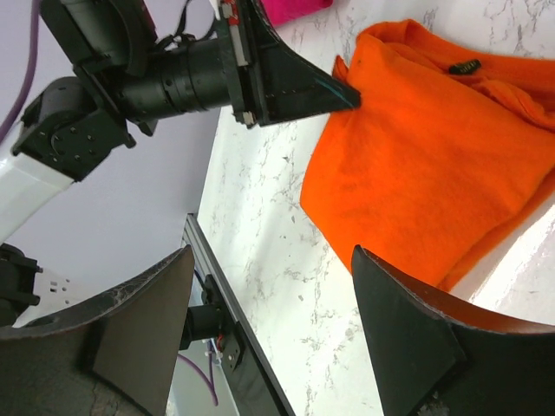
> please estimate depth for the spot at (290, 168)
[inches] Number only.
18.6
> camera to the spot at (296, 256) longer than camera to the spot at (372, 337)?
yes
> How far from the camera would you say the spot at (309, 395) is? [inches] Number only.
16.6
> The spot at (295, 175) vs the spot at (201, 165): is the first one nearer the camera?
yes
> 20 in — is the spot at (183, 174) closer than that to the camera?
no
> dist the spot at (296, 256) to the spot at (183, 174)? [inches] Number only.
17.7
